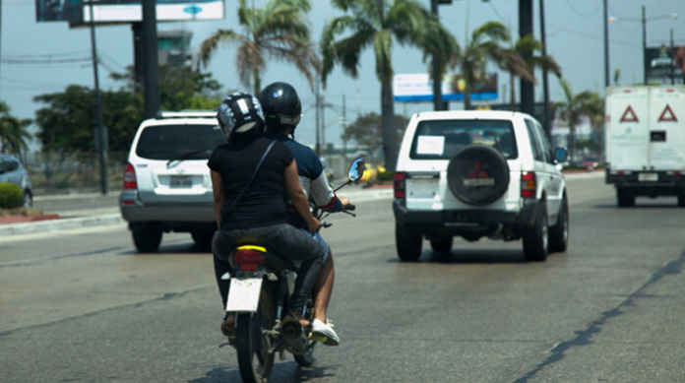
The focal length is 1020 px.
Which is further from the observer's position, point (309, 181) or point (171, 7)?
point (171, 7)

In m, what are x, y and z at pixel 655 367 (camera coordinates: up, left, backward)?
(-1.10, -1.97, -6.41)

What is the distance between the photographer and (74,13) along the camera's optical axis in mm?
61562

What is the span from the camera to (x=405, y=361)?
264 inches

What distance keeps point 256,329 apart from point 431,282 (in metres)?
5.86

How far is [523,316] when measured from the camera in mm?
8641

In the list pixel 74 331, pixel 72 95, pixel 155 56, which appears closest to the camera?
pixel 74 331

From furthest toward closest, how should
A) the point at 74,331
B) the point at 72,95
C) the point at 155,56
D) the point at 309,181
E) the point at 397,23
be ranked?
the point at 72,95
the point at 397,23
the point at 155,56
the point at 74,331
the point at 309,181

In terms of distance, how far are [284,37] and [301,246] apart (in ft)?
107

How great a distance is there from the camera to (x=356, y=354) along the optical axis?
698 centimetres

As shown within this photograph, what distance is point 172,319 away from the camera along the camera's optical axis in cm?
870

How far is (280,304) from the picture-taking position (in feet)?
19.0

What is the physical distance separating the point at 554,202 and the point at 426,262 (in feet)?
6.65

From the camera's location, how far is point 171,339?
7.71m

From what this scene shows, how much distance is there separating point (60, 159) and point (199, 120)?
3549cm

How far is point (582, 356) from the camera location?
22.4 ft

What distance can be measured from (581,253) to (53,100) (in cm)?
5051

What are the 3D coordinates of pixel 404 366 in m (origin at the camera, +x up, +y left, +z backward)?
(-1.13, -0.40, -6.56)

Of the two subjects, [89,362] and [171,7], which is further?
[171,7]

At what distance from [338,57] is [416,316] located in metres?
32.2

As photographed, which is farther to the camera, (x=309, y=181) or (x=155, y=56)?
(x=155, y=56)

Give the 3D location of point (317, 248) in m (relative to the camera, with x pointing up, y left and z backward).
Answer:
(-0.33, 0.14, -5.86)

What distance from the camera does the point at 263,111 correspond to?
5.99 m
